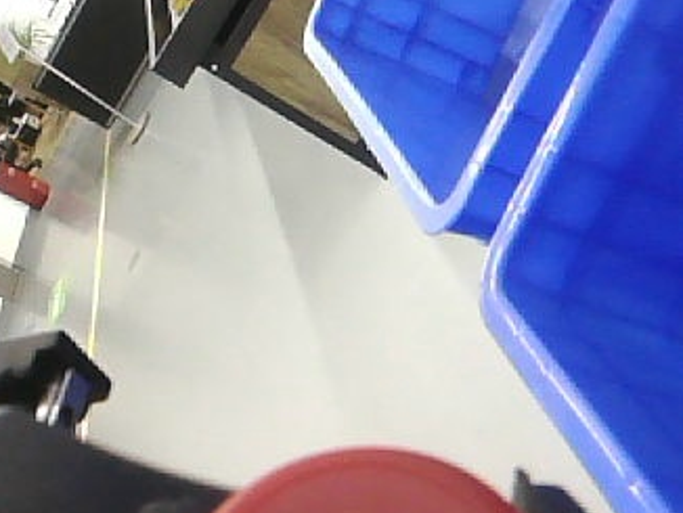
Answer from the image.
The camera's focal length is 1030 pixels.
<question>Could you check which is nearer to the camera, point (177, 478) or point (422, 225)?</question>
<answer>The nearer one is point (177, 478).</answer>
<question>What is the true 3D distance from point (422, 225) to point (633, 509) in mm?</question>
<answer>Around 220 mm.</answer>
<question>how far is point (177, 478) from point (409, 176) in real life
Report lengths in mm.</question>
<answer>Just about 365 mm.</answer>
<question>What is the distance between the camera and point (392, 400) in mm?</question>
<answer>2294 mm, roughly.</answer>
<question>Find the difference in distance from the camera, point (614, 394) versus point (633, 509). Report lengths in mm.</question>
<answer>Point (614, 394) is 56 mm farther back.</answer>
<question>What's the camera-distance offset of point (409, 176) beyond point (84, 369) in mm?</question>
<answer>Point (409, 176) sits 300 mm further back.</answer>
